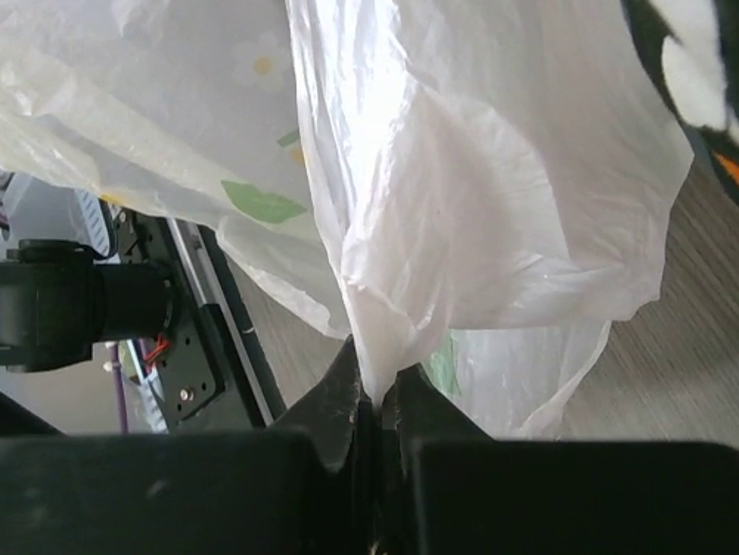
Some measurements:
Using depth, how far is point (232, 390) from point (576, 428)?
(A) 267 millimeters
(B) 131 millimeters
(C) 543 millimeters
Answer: (A)
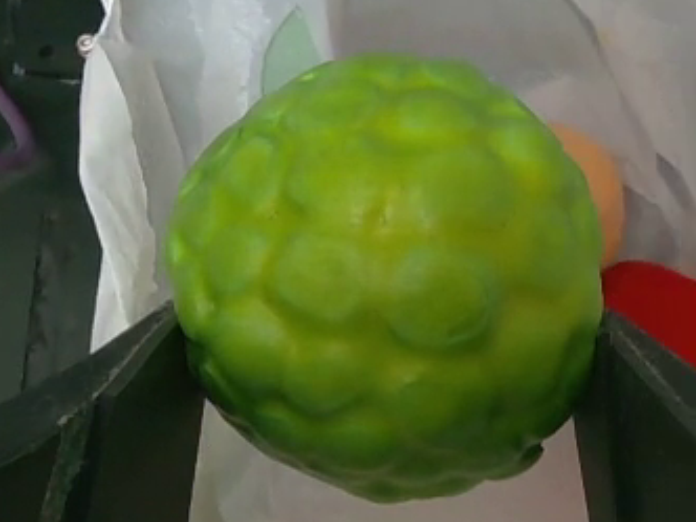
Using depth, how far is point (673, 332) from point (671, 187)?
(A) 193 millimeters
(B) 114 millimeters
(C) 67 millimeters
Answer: (C)
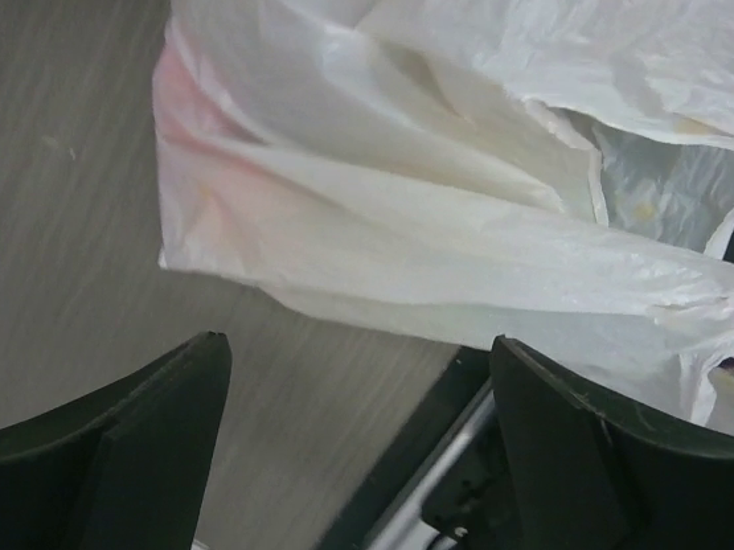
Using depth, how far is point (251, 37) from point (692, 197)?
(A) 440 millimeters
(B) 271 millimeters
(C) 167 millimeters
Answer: (B)
